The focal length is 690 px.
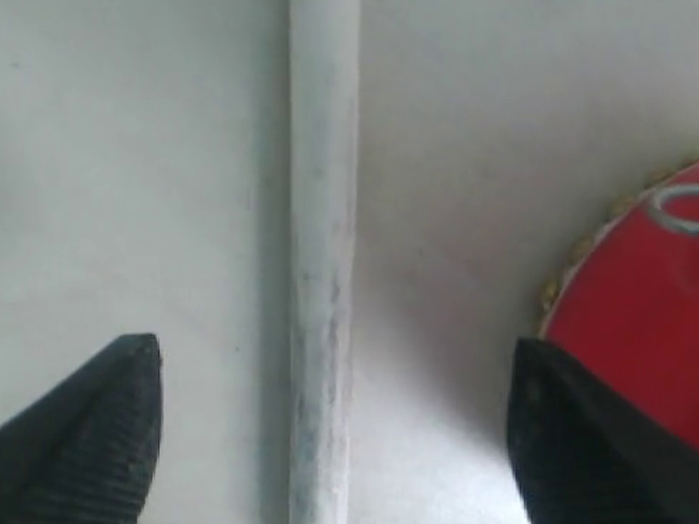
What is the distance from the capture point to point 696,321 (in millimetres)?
135

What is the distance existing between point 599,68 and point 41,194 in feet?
0.426

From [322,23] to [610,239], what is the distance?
3.32 inches

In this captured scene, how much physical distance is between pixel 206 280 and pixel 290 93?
0.143 ft

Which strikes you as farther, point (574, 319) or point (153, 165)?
point (574, 319)

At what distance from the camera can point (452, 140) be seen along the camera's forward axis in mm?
160

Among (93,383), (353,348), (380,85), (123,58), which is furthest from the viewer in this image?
(353,348)

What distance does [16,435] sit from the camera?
0.084 metres

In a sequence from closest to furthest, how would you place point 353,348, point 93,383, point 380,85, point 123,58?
point 93,383 < point 123,58 < point 380,85 < point 353,348

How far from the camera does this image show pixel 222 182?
14.3cm

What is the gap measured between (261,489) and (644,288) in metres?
0.100

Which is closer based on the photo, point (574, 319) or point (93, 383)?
point (93, 383)

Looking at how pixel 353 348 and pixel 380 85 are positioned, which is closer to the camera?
pixel 380 85

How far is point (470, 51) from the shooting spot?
154mm

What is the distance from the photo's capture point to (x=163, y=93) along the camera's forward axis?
0.433 feet

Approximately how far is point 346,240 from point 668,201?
72 millimetres

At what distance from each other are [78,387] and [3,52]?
0.064m

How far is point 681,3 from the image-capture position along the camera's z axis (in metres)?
0.171

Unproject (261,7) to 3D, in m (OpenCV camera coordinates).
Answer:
(-0.017, -0.050, 0.133)

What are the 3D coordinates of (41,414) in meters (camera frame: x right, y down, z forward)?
(-0.038, 0.019, 0.089)

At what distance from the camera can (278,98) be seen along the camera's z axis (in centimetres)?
14.1

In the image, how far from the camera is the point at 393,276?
0.167 meters

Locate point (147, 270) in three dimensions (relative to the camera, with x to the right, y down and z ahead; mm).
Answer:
(-42, 2, 144)
